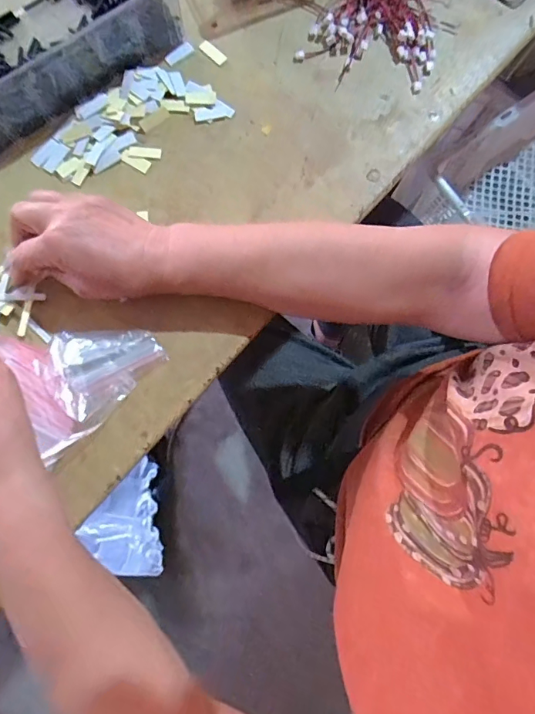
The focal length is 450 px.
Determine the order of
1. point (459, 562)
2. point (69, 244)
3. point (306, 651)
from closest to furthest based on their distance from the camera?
point (459, 562) → point (69, 244) → point (306, 651)

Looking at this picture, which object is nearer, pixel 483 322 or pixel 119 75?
pixel 483 322

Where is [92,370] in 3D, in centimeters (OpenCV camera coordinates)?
(-13.7, 0.9, 35.3)

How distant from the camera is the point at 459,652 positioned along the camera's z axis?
213 millimetres

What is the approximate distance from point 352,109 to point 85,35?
0.779 ft

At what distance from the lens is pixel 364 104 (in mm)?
387

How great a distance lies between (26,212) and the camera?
0.322 m

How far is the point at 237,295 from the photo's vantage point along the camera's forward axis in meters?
0.341

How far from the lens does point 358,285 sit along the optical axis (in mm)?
330

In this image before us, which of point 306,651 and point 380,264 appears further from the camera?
point 306,651

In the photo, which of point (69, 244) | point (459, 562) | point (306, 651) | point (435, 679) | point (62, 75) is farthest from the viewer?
point (306, 651)

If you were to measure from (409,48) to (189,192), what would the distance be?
0.240 meters

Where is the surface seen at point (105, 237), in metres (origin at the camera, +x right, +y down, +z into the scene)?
(-0.117, -0.087, 0.316)

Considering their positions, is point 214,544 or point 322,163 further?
point 214,544

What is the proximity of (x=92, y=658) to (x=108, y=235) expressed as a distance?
0.853 ft

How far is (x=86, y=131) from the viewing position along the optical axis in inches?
14.69

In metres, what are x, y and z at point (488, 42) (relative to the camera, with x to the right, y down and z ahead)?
(0.210, -0.299, 0.397)

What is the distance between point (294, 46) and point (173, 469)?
0.890 meters

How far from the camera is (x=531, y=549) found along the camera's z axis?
21.1cm

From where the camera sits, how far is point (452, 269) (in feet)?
1.033

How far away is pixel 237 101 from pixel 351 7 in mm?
146

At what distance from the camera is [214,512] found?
3.504 ft

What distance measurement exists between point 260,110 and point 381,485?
331mm
